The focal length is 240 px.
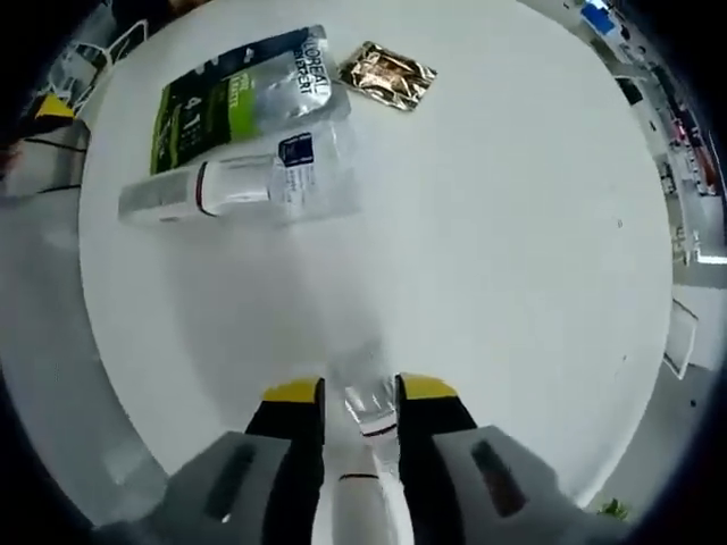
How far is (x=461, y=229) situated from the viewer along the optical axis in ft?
0.458

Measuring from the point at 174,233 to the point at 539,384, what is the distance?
1.025 feet

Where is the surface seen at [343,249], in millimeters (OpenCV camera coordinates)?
(-10, -13, 135)

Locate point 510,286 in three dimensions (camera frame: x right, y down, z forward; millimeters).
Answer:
(105, 10, 144)

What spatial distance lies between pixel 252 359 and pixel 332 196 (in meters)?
0.111

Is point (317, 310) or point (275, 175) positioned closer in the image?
point (275, 175)

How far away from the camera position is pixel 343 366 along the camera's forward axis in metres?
0.137

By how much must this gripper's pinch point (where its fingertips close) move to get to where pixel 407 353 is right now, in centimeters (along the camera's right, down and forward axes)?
(1.7, -0.6, 1.2)

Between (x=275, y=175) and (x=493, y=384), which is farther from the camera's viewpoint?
(x=493, y=384)

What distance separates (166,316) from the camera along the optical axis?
0.126 metres

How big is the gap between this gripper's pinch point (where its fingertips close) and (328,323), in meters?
0.040

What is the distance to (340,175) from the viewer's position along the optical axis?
133mm

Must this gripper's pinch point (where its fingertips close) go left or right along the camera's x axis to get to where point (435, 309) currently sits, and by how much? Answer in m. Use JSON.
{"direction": "right", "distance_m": 0.034}

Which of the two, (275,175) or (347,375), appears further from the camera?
(347,375)

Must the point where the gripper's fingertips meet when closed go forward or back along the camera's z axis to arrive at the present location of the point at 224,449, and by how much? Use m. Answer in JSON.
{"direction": "back", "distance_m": 0.083}

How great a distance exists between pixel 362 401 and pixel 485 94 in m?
0.254

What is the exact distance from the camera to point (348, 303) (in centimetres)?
13.6

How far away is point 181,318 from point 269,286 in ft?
0.240

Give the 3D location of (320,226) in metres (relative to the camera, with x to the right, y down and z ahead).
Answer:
(-0.023, -0.026, 0.133)

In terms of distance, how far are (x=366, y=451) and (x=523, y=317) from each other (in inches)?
5.98

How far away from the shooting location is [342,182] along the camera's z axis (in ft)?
0.438

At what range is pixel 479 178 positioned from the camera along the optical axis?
0.459 feet

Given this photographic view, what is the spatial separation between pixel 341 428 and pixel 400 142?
0.193 meters

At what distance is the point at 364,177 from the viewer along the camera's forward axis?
0.441 ft

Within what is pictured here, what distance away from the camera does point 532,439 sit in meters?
0.155
